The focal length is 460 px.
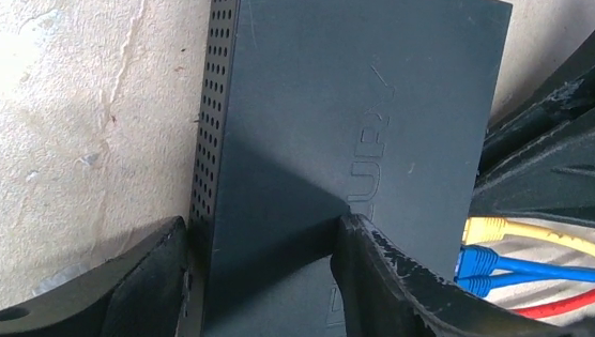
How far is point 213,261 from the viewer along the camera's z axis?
0.132 m

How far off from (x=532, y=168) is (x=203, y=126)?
11.8 cm

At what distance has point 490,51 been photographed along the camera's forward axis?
0.514 feet

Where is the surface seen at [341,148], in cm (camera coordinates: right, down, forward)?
(1.4, -0.6, 14.1)

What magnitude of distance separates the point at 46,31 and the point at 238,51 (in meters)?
0.051

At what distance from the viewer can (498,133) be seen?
0.182 m

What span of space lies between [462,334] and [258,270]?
0.276 ft

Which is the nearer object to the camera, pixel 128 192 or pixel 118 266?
pixel 118 266

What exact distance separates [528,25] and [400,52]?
93 millimetres

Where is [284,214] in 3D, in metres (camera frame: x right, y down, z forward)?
(-0.004, 0.014, 0.138)

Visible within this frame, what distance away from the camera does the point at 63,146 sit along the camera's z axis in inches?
5.07

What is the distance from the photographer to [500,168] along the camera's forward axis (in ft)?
0.564

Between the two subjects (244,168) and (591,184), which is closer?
(244,168)

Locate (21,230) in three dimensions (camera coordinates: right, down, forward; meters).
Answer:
(-0.078, 0.018, 0.130)

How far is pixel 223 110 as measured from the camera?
0.406 feet

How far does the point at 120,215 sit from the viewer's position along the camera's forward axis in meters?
0.141

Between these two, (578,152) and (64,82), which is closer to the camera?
(64,82)

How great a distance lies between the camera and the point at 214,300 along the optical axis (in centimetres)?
13.5

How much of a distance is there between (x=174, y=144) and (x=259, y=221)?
0.119ft

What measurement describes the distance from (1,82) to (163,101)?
42 mm

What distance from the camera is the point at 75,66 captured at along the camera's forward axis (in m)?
0.125

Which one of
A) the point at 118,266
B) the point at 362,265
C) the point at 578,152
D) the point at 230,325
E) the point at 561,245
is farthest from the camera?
the point at 561,245

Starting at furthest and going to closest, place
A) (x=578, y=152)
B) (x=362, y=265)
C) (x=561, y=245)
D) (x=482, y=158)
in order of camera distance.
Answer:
(x=561, y=245)
(x=482, y=158)
(x=578, y=152)
(x=362, y=265)
